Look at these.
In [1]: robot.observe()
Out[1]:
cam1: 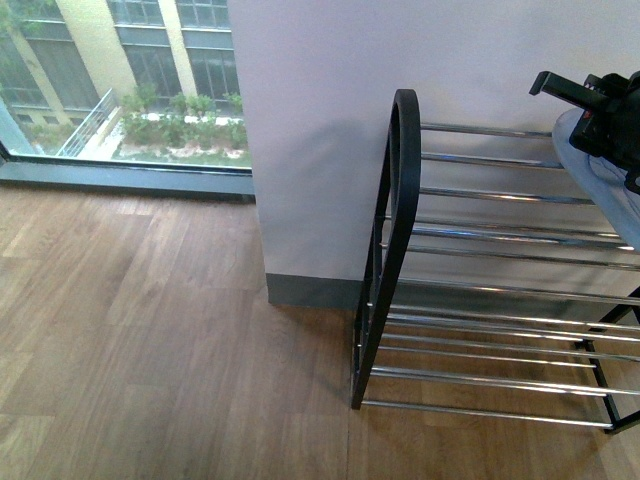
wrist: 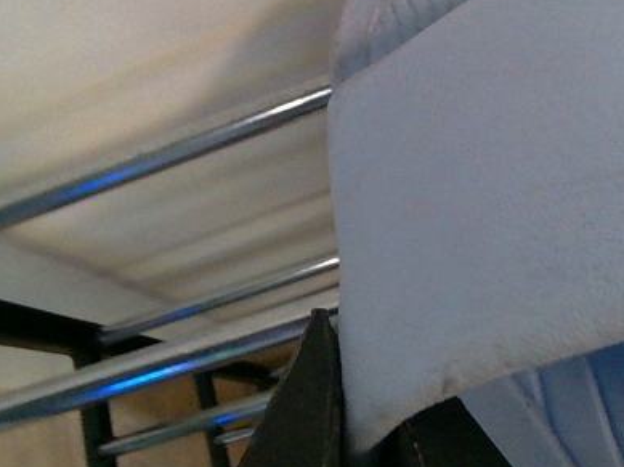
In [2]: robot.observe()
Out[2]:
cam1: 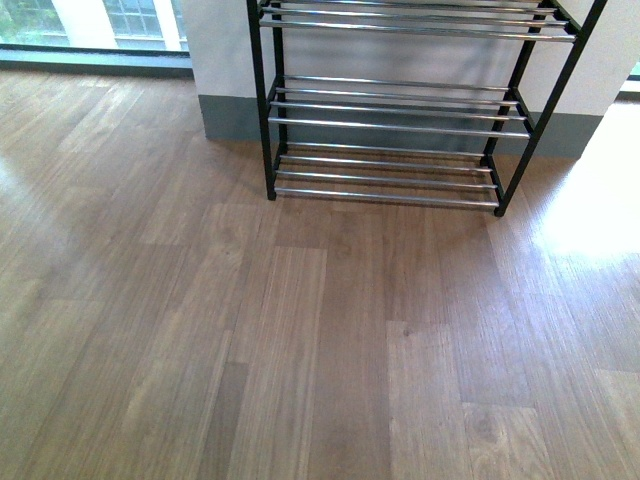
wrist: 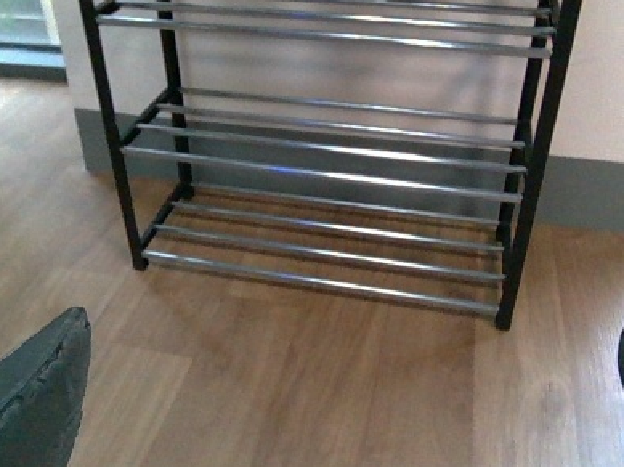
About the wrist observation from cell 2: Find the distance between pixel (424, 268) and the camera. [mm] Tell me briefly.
The camera is 853 mm from pixel (424, 268).
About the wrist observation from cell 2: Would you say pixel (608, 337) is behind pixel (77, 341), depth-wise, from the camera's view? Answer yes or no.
Yes.
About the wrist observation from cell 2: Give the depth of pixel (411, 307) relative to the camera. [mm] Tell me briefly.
I'd say 829 mm.
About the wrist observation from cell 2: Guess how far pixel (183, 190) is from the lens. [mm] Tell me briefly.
It's 1007 mm away.
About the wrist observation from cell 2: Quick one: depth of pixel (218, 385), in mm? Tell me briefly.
741 mm.
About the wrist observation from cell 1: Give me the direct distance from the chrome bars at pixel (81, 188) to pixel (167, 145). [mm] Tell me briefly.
Roughly 29 mm.
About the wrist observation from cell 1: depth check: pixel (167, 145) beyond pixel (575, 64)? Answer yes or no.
Yes.
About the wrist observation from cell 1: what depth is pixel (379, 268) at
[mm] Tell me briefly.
Depth: 81 mm.
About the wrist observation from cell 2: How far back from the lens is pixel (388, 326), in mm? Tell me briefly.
It's about 805 mm away.
